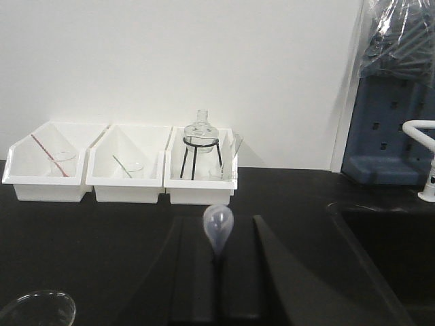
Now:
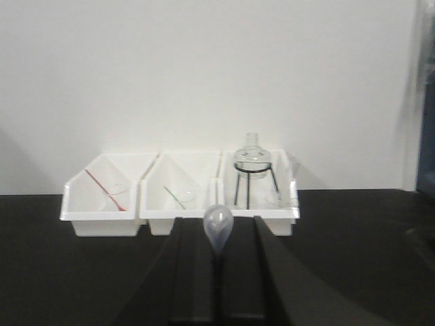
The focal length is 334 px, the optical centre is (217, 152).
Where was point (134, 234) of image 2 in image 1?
[79, 200]
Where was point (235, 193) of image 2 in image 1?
[182, 165]
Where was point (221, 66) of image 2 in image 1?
[176, 43]
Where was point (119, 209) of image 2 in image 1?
[64, 175]
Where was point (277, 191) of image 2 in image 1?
[220, 165]
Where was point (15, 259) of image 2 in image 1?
out of view
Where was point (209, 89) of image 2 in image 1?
[163, 64]
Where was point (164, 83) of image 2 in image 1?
[118, 54]
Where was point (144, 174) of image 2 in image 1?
[92, 142]
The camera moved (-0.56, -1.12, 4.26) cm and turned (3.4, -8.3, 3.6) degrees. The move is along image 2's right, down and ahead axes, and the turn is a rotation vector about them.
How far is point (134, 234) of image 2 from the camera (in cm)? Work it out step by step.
Match in image 1: (79, 200)
Lens distortion: small
With the camera's turn undone = (79, 200) rotated by (-3.4, 8.3, -3.6) degrees = (135, 225)
Shift in y = 225 - 234 = -9 px, too small to triangulate
Depth ≈ 69.1 cm
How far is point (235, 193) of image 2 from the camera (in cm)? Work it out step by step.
Match in image 1: (182, 165)
Lens distortion: small
With the camera's turn undone = (182, 165) rotated by (-3.4, 8.3, -3.6) degrees = (232, 185)
Shift in y = 185 - 193 = -8 px, too small to triangulate
Depth ≈ 70.4 cm
